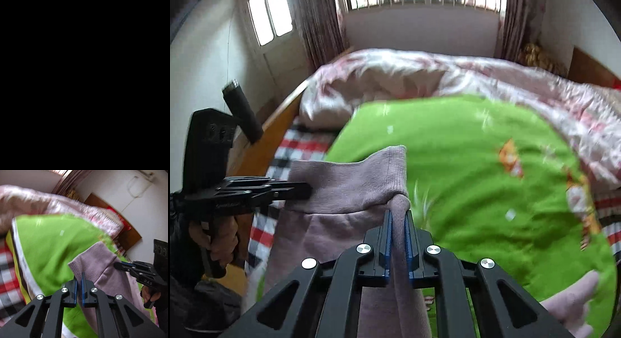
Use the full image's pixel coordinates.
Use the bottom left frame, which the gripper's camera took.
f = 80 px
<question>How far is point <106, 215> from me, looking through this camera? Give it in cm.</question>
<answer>114.3 centimetres, roughly.</answer>
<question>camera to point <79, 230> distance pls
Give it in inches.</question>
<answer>Estimated at 10.7 inches.</answer>
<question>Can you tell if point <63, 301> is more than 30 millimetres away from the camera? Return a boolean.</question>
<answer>true</answer>
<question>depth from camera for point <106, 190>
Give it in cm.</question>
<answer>Its depth is about 132.3 centimetres.</answer>
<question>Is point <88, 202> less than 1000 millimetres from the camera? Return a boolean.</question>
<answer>false</answer>
